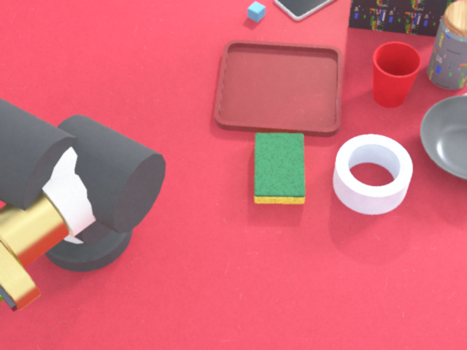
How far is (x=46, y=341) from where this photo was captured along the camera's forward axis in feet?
3.35

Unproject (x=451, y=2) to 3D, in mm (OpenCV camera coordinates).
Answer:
(350, -278, 1253)

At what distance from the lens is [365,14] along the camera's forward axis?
130.3 centimetres

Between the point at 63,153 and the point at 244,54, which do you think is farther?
the point at 244,54

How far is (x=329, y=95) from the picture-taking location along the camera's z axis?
1.25 meters

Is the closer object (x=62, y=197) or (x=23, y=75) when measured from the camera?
(x=62, y=197)

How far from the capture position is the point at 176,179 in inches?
45.81

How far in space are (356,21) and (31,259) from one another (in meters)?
0.73

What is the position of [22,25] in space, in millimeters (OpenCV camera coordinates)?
(-366, -260, 1349)

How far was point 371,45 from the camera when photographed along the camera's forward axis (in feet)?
4.30

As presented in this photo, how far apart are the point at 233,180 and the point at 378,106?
26.9 cm

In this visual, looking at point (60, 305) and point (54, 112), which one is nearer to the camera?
point (60, 305)

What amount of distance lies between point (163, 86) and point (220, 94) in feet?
0.32

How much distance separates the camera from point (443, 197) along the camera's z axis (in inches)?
44.86

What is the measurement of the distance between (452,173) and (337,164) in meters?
0.16

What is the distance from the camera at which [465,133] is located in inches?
47.21

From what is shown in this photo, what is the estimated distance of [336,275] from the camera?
1.07 meters

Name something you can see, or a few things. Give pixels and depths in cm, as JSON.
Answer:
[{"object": "sponge", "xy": [279, 168], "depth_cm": 114.2}, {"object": "tray", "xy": [279, 88], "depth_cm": 125.6}]
